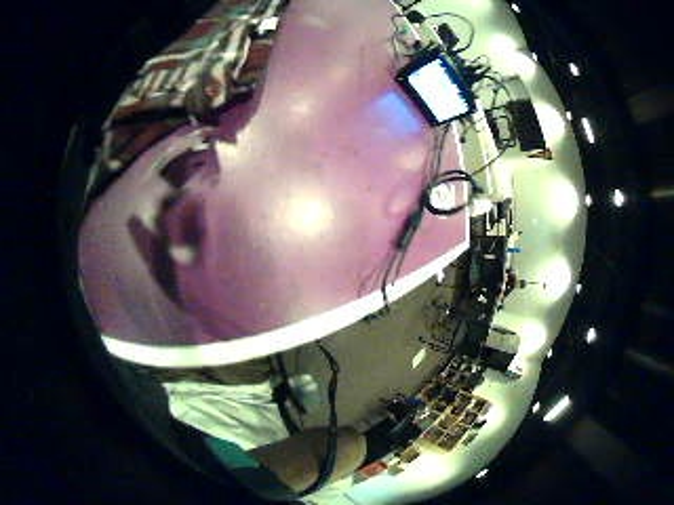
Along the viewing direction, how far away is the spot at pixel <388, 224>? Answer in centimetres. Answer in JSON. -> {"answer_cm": 18.4}
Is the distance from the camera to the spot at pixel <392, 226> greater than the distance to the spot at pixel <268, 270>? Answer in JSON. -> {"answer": true}
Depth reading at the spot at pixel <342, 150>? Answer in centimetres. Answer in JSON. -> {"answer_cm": 15.4}
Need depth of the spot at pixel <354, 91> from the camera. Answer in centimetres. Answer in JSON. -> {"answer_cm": 16.4}
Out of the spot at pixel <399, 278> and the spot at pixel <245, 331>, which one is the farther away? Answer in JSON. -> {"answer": "spot at pixel <399, 278>"}
